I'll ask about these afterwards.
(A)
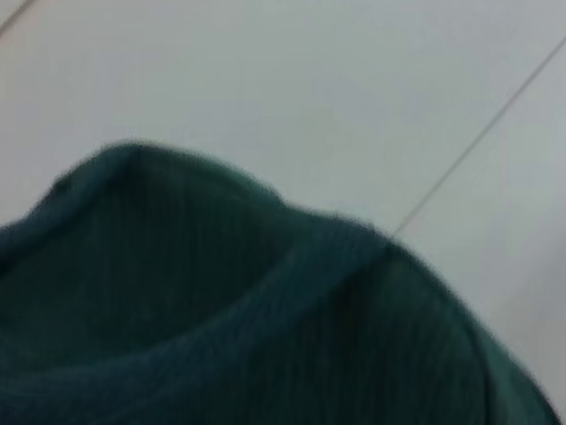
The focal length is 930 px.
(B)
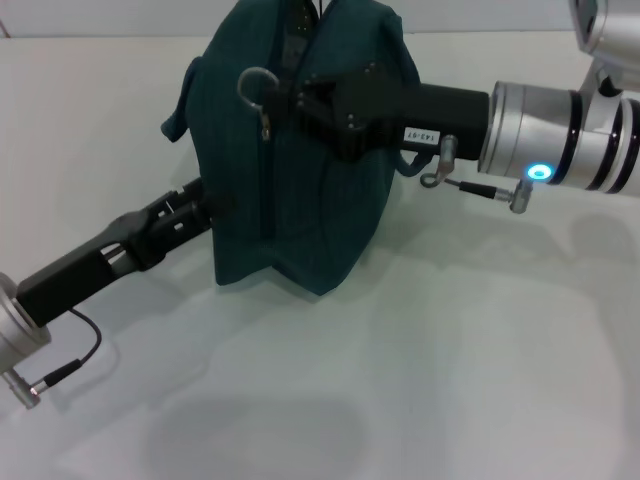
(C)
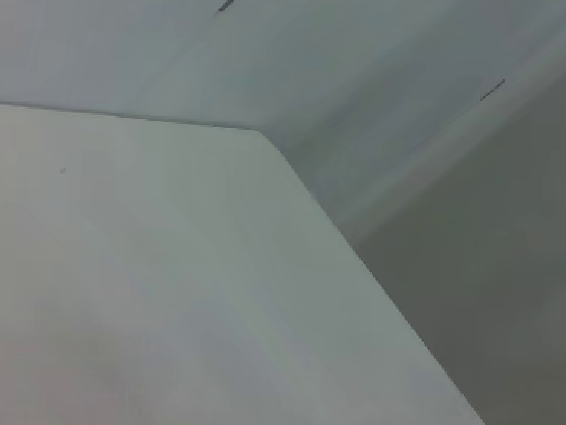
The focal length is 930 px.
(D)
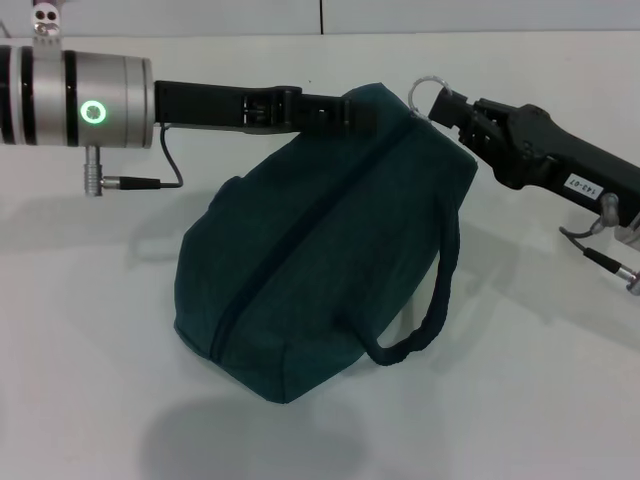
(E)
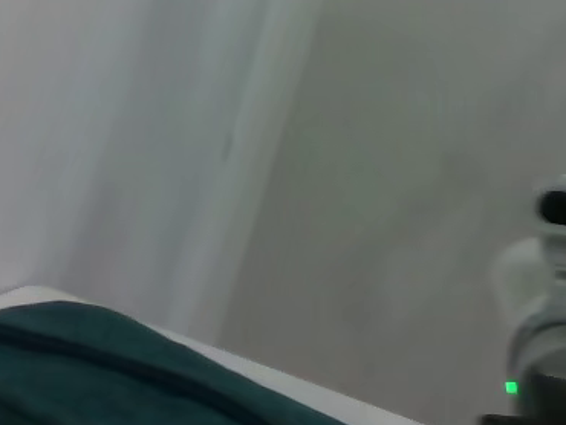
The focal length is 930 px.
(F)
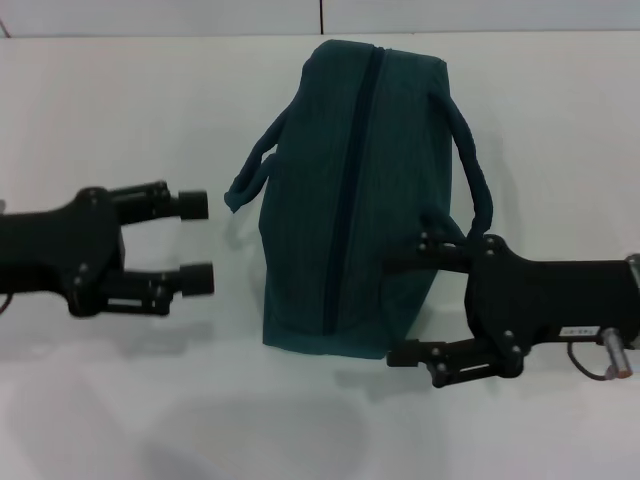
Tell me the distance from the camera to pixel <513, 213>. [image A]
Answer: 81.2 cm.
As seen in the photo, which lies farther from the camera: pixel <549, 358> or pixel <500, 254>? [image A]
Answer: Pixel <549, 358>.
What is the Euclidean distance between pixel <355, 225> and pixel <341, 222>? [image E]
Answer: 2.6 cm.
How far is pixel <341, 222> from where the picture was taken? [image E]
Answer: 171.1 cm.
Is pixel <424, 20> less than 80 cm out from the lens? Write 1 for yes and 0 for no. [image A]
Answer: 1
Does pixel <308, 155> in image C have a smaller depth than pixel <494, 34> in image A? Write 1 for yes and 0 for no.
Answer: 0
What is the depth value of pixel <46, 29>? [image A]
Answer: 44.1 cm.
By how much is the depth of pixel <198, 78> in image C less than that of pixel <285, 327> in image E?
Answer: 110.8 cm.
